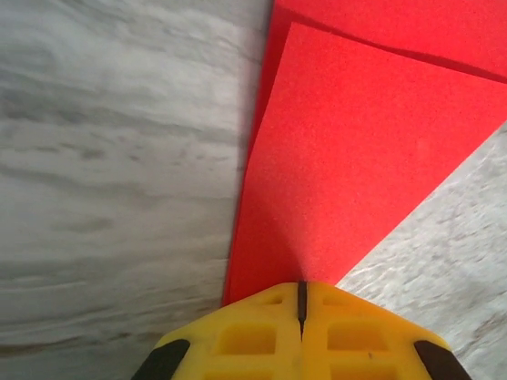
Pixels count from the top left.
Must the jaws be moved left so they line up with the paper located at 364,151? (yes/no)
No
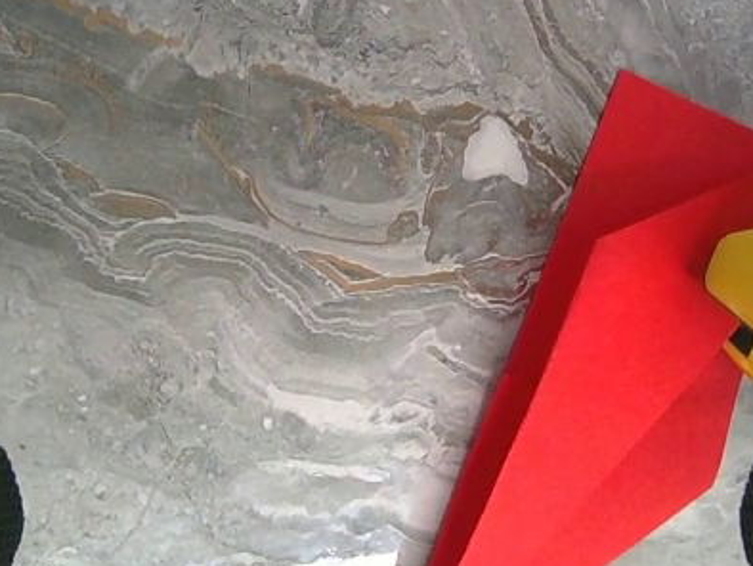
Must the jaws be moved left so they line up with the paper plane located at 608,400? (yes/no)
No
